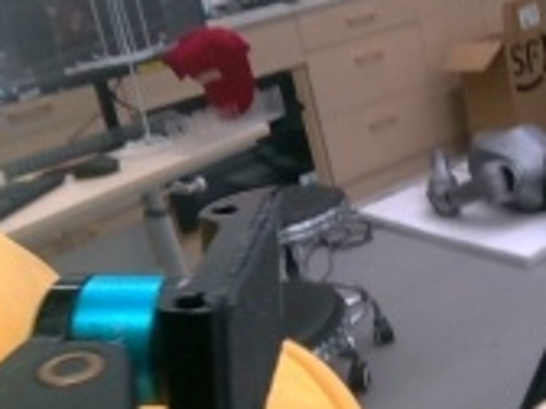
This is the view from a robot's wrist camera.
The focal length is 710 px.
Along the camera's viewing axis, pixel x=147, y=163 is 57.8in out.
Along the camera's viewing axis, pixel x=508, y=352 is 64.4in out.
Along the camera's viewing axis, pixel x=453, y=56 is 114.2in out.
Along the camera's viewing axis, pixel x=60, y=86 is 66.7in out.
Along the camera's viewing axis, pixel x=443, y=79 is 119.4in out.
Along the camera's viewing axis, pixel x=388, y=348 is 71.2in out.
